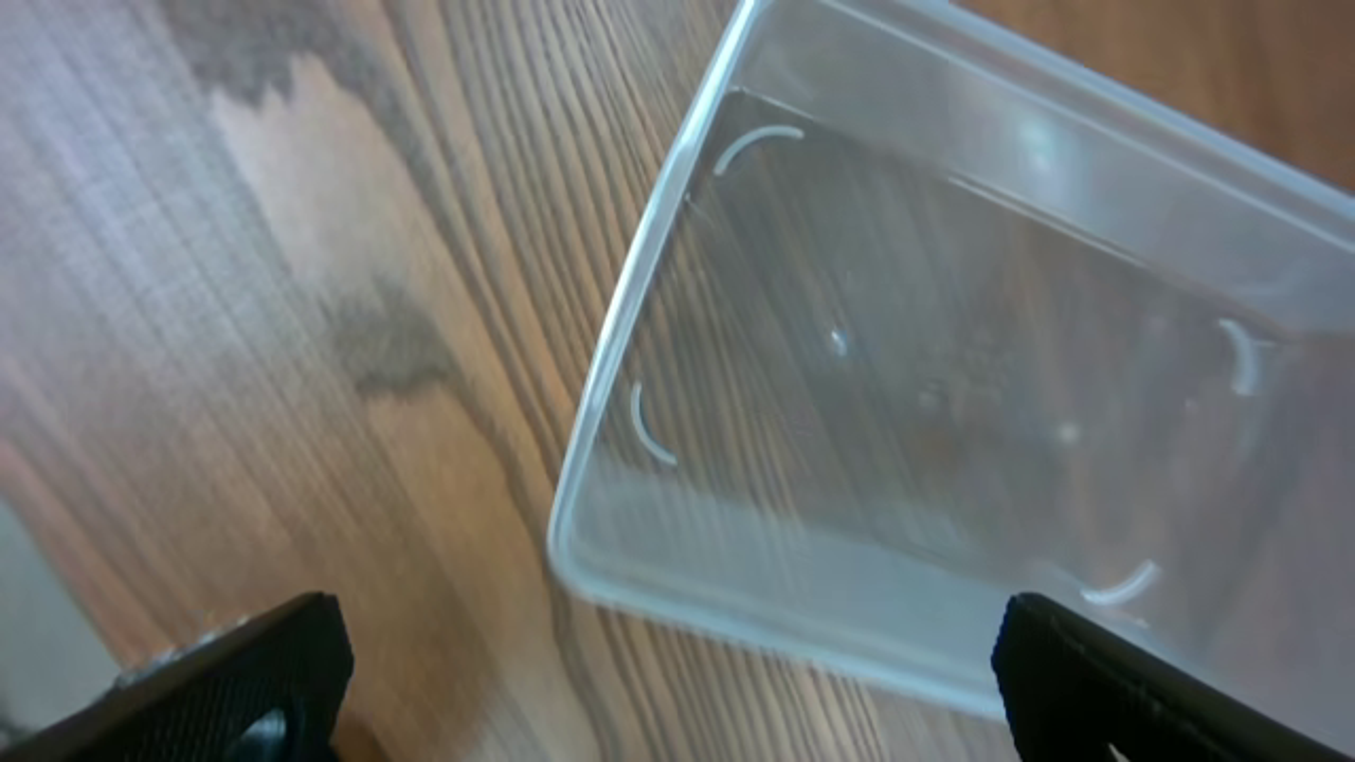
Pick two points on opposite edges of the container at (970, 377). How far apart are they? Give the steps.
Physical size ~ 29.4 cm
Edges: (930, 700), (1113, 83)
Apparent size = sqrt((1113 - 930)**2 + (700 - 83)**2) = 644 px
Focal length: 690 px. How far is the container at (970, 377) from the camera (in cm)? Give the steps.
Distance from the camera = focal length * physical size / apparent size = 690 * 29.4 / 644 = 31.5 cm
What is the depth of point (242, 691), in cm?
7.3
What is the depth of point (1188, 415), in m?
0.322
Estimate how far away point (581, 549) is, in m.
0.303
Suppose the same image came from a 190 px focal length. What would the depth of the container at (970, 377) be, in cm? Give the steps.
Distance from the camera = focal length * physical size / apparent size = 190 * 29.4 / 644 = 8.7 cm
